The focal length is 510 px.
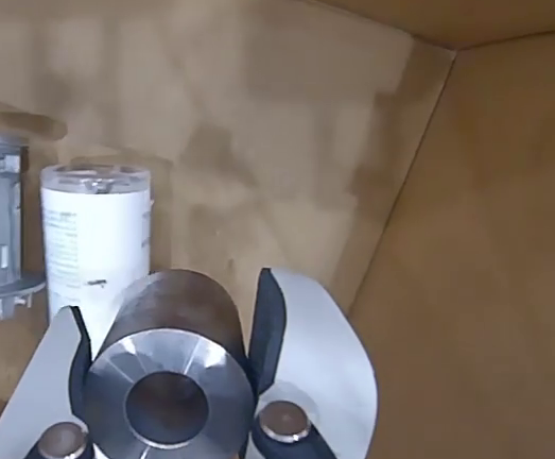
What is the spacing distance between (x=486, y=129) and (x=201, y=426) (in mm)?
140

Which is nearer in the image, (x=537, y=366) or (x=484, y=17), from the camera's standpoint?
(x=537, y=366)

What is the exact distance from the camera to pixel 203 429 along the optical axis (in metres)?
0.102

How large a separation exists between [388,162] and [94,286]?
12.8 centimetres

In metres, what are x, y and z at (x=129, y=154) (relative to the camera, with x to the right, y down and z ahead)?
(-0.058, -0.028, 0.199)

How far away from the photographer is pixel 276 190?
215mm

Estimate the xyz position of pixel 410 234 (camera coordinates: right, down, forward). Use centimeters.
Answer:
(5.1, 0.4, 21.2)

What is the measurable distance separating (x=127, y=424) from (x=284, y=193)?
0.132 m

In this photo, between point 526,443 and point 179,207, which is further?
point 179,207

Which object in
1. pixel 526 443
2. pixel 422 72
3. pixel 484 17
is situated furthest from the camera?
pixel 422 72

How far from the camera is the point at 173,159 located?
0.203m

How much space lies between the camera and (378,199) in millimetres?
226

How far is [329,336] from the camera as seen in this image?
0.344ft

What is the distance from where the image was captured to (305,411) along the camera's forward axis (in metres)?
0.090

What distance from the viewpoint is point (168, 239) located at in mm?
211

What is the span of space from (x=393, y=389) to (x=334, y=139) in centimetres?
9.8

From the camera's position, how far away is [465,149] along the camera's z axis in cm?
19.5

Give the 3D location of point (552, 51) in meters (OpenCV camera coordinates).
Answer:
(0.080, -0.051, 0.166)

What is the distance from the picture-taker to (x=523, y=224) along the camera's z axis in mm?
156

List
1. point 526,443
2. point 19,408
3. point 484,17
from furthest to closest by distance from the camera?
point 484,17 → point 526,443 → point 19,408

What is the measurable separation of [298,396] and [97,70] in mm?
147

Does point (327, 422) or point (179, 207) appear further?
point (179, 207)

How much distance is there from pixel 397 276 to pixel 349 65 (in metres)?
0.084
